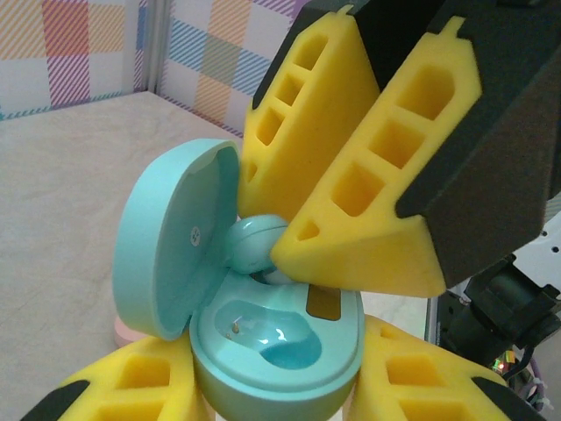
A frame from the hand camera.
**Say the depth of the light blue charging case at pixel 281,352. Report lengths in cm.**
Approximately 7 cm

**Say the depth of the point at 99,240. Report lengths in cm.**
Approximately 41 cm

**Say the depth of the point at 50,217. Report lengths in cm.**
Approximately 41 cm

**Say the depth of the light blue earbud at pixel 253,240. Report lengths in cm.**
Approximately 9 cm

